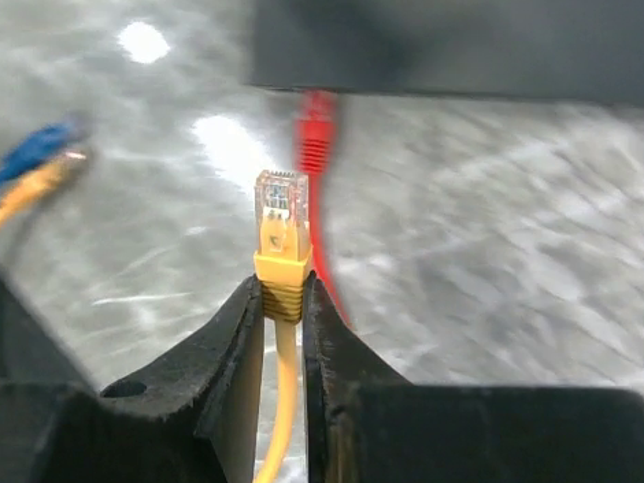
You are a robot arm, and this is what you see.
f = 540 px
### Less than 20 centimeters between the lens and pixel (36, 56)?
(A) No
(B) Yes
(A)

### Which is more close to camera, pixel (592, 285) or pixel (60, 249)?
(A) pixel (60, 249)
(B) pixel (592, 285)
(B)

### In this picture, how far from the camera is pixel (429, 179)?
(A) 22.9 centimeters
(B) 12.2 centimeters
(A)

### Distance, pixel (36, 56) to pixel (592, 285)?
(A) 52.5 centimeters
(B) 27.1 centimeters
(B)

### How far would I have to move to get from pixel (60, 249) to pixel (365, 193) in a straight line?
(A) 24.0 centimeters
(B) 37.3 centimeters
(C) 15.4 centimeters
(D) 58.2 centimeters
(C)

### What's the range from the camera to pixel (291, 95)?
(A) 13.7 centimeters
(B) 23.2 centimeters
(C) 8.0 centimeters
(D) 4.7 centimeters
(B)

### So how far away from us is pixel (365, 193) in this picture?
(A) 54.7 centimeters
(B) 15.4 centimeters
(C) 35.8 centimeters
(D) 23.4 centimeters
(D)

